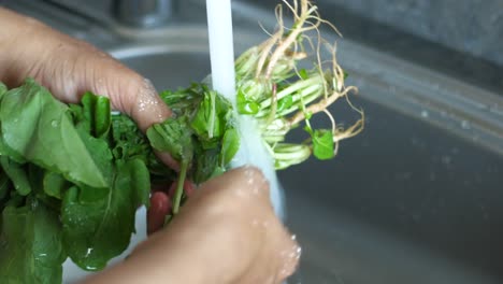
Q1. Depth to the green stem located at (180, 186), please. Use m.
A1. 0.736 meters.

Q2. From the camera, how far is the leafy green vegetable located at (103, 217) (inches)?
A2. 28.5 inches.

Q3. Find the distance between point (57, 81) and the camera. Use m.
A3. 0.804 meters.

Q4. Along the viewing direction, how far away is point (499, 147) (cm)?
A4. 92.5 centimeters.

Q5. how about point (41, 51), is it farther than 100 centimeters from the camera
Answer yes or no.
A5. No.

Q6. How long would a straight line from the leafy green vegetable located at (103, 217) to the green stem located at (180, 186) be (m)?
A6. 0.056 meters.

